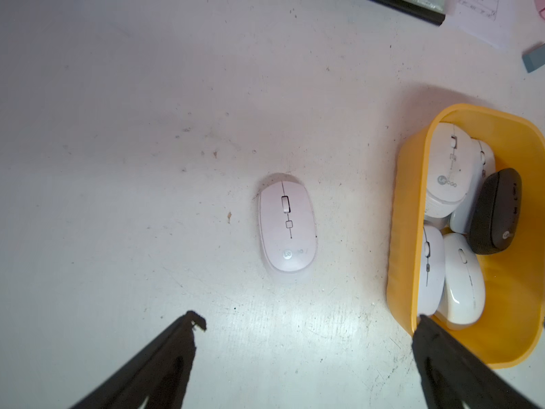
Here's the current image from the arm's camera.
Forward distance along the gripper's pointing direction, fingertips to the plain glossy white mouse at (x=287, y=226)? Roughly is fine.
5in from the fingertips.
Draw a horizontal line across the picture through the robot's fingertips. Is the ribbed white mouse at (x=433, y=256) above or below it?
In the picture, the ribbed white mouse at (x=433, y=256) is above the robot's fingertips.
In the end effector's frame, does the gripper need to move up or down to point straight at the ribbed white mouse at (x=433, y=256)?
Move the gripper down.
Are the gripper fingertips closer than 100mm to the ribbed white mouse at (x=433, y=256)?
No
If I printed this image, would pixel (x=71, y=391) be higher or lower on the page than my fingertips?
In the image, pixel (x=71, y=391) appears lower than the fingertips.
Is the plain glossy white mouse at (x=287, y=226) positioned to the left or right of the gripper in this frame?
Going by the photo, left.
